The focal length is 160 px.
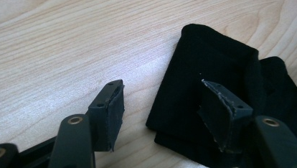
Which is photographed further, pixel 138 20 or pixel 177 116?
pixel 138 20

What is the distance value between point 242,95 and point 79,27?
0.437 ft

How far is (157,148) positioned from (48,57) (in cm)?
10.0

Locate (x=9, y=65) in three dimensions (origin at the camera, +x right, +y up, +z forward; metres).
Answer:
(-0.095, 0.013, 0.105)

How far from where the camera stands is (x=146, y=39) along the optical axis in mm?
132

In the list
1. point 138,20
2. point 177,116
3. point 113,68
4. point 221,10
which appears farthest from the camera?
point 221,10

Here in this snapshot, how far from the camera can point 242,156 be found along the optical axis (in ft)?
0.284

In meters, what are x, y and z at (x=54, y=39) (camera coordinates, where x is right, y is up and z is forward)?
(-0.072, 0.034, 0.117)

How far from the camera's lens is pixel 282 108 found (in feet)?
0.371

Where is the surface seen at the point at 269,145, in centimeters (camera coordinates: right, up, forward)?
(3.9, -2.0, 5.1)

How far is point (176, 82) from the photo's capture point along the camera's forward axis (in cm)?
10.3

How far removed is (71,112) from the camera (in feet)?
0.332

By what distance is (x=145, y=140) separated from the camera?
103 mm

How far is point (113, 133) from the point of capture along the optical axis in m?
0.075

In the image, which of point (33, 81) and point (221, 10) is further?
point (221, 10)

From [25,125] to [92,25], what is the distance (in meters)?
0.086

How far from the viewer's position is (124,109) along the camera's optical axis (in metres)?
0.108

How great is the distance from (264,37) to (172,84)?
0.127 metres

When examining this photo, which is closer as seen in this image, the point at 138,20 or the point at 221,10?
the point at 138,20

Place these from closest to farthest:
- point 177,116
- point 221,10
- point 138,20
1. point 177,116
2. point 138,20
3. point 221,10

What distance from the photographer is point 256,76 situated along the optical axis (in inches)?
4.32

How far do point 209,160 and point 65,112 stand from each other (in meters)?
0.093

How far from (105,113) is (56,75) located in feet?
0.211
